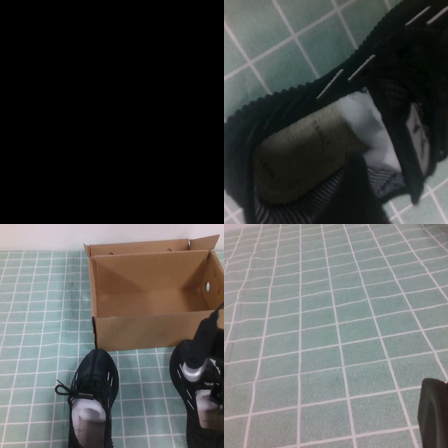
A string stretched from the spot at pixel (350,32) to the spot at pixel (333,22) would measure 1.6 centimetres.
The vector from the spot at pixel (362,29) to the spot at pixel (311,35) has a length of 4.4 centimetres.
The spot at pixel (350,32) sits 23.8 centimetres from the camera.
The spot at pixel (299,40) lies at a distance from the spot at pixel (260,73) of about 4.0 centimetres.
The spot at pixel (260,73) sits 22.1 centimetres from the camera.
